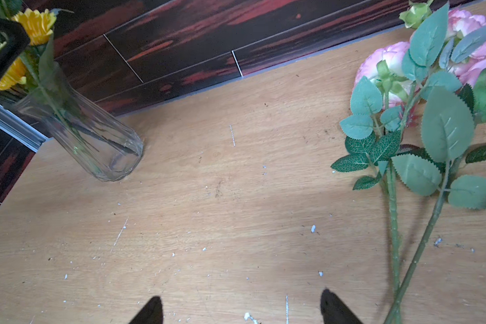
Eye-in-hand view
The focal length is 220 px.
Which image direction, right or left, takes a centred tool toward the yellow sunflower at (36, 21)?
[A] left
[B] right
-> A
Treating the picture as a map oriented with south at the top, which is further south: the vase or the yellow sunflower?
[A] the yellow sunflower
[B] the vase
-> A
Taking image rows numbered from the bottom, is the row of the vase minus the row of the yellow sunflower negative or positive?
[A] positive
[B] negative
-> B
